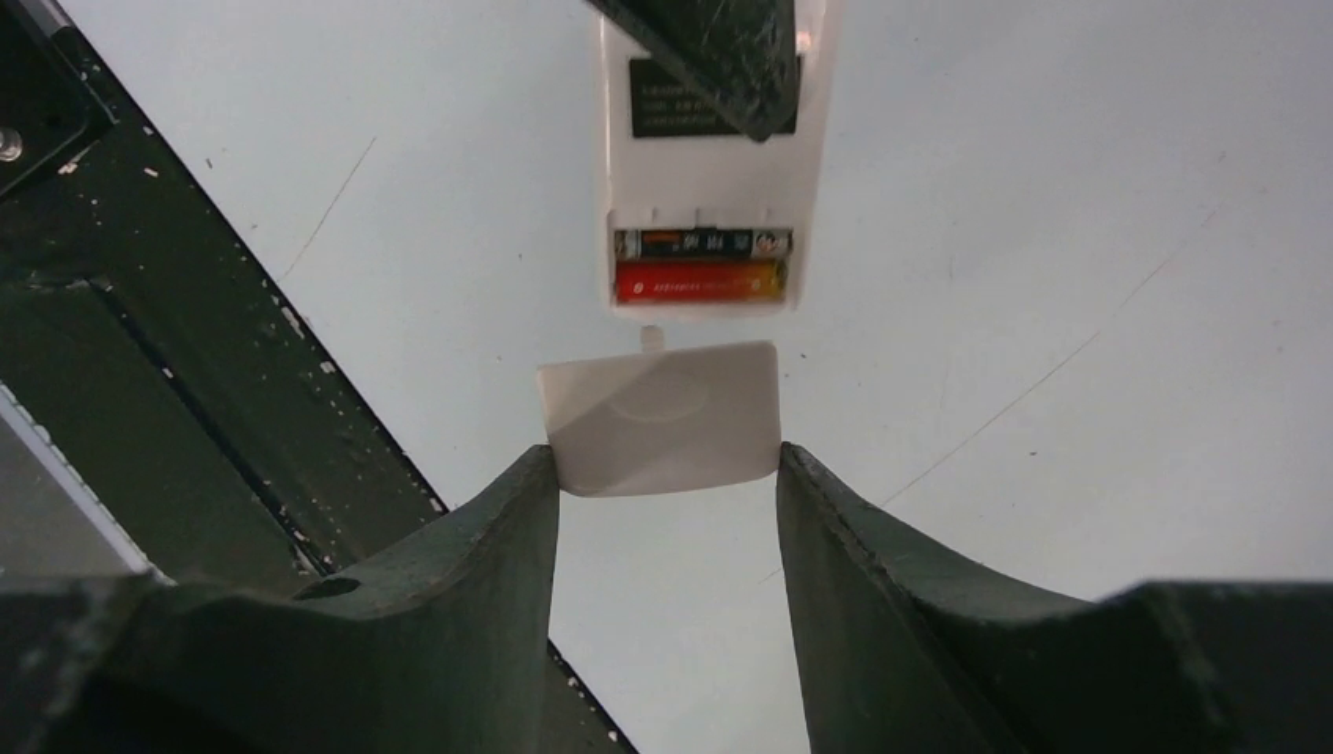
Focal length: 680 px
**Question:** Based on this photo, what's the distance between the white cover at (662,409) and the dark battery at (703,244)?
[A] 21 mm
[B] 46 mm
**Answer:** [B]

**Question:** How long is it, the white cover?
[A] 102 mm
[B] 205 mm
[C] 51 mm
[D] 25 mm
**Answer:** [C]

**Question:** For this image, determine the depth of the dark battery.
[A] 167 mm
[B] 89 mm
**Answer:** [A]

**Question:** Looking at this photo, what's the depth of the white cover?
[A] 206 mm
[B] 146 mm
**Answer:** [B]

